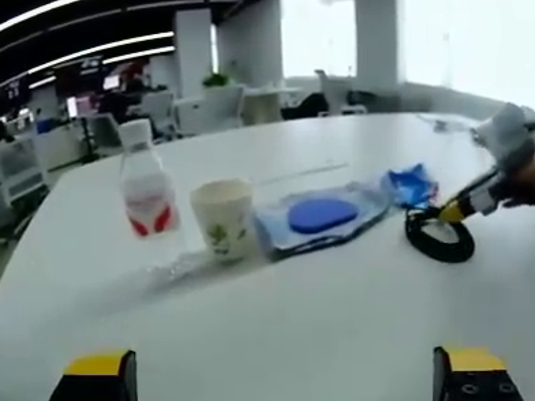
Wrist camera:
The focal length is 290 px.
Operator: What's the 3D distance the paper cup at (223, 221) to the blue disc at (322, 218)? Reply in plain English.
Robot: roughly 0.15 m
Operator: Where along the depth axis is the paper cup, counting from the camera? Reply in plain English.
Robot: 0.31 m or so.
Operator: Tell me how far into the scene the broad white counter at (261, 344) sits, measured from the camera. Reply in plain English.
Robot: Somewhere near 0.24 m.
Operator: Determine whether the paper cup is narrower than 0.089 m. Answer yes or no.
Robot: yes
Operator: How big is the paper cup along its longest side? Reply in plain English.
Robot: Maybe 0.10 m.
